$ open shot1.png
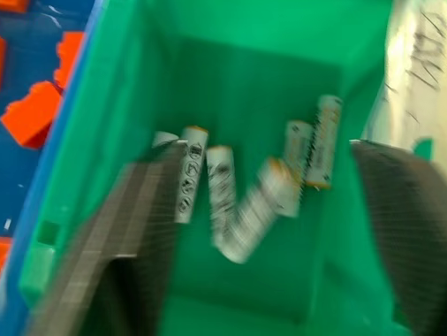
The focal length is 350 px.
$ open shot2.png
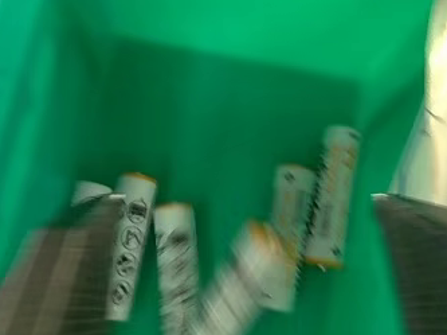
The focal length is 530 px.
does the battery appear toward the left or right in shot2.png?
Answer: right
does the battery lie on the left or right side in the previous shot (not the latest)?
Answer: right
